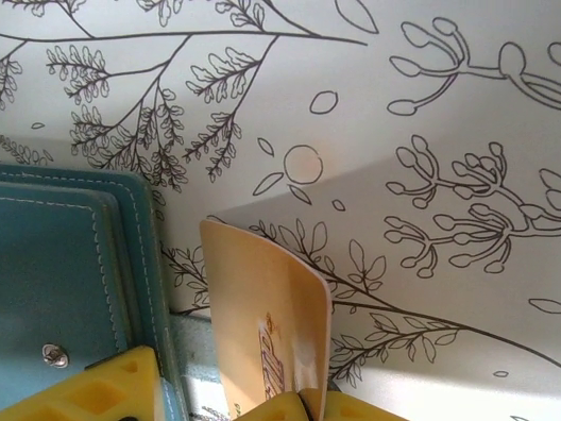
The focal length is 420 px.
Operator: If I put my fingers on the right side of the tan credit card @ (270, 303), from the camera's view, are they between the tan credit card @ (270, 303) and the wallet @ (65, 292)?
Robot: no
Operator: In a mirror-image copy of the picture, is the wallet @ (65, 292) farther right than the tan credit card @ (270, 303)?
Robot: yes
